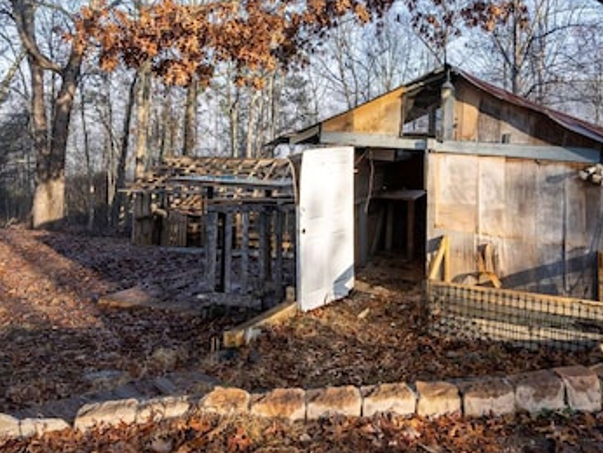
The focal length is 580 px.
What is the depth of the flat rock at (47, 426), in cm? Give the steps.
Opposite edges: (19, 428), (69, 427)
Real size: about 32.7 cm
Apparent size = sqrt((69 - 19)^2 + (428 - 427)^2) = 50 px
Depth = focal length * real size / apparent size = 580 * 32.7 / 50 = 379.3 cm
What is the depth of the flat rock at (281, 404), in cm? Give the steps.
Opposite edges: (249, 407), (305, 407)
Real size: about 38.6 cm
Apparent size = 305 - 249 = 56 px
Depth = focal length * real size / apparent size = 580 * 38.6 / 56 = 399.8 cm
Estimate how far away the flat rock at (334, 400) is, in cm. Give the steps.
Opposite edges: (306, 404), (361, 401)
Real size: about 38.5 cm
Apparent size = sqrt((361 - 306)^2 + (404 - 401)^2) = 55 px
Depth = focal length * real size / apparent size = 580 * 38.5 / 55 = 406.0 cm
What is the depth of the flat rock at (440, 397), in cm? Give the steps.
Opposite edges: (417, 401), (461, 401)
Real size: about 31.8 cm
Apparent size = 461 - 417 = 44 px
Depth = focal length * real size / apparent size = 580 * 31.8 / 44 = 419.2 cm
